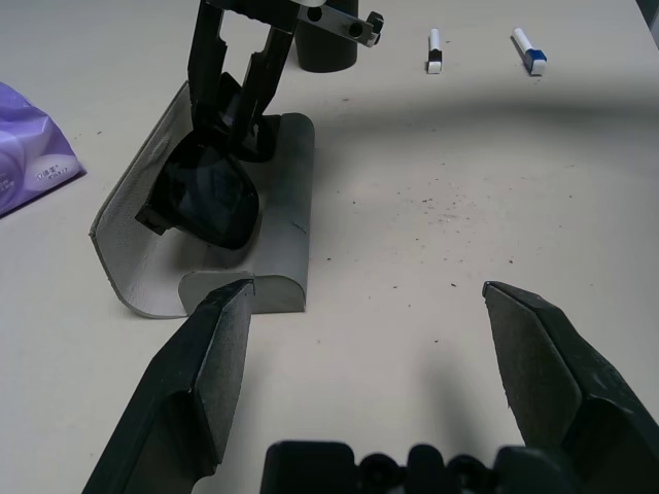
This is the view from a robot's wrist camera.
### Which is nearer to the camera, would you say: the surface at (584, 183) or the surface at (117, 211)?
It looks like the surface at (117, 211) is nearer.

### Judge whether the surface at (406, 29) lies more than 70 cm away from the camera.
nope

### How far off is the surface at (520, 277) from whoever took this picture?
It's roughly 18.9 cm from the lens.

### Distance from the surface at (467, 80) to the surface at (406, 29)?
The distance is about 16.2 cm.

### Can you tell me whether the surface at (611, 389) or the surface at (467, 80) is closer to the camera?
The surface at (611, 389), by the look of it.

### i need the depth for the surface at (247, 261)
Roughly 20.6 cm.

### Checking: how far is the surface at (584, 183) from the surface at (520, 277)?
approx 9.1 cm

